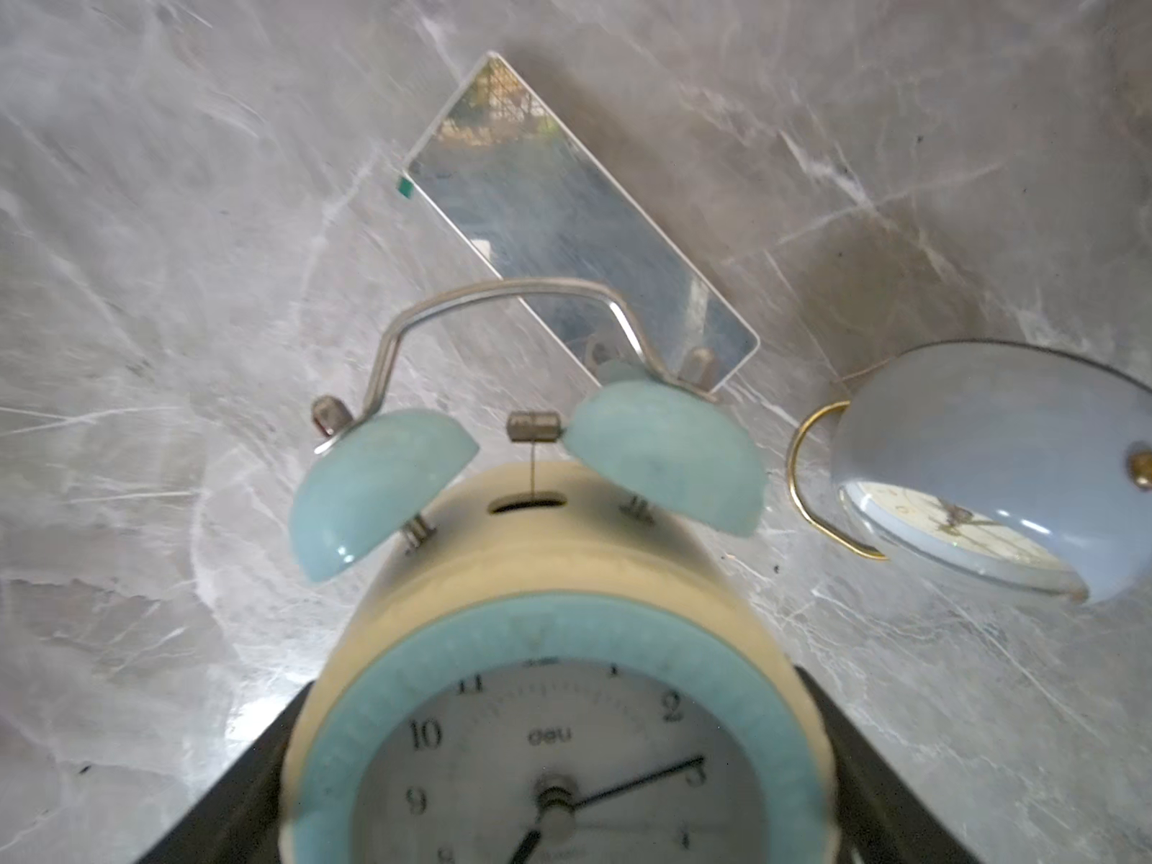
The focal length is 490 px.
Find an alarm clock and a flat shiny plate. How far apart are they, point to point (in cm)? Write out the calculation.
Alarm clock: pixel (541, 657), depth ≈ 6.7 cm
Flat shiny plate: pixel (577, 217), depth ≈ 20.7 cm
Offset across the image ≈ 11.6 cm
Depth offset = 20.7 - 6.7 = 14.0 cm
Straight-line distance = √(offset across the image² + depth offset²) = √(11.6² + 14.0²) = 18.2 cm
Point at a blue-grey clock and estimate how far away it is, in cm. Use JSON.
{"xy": [1006, 462], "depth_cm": 13.8}
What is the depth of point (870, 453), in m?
0.172
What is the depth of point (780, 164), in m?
0.228
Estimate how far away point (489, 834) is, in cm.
7.6
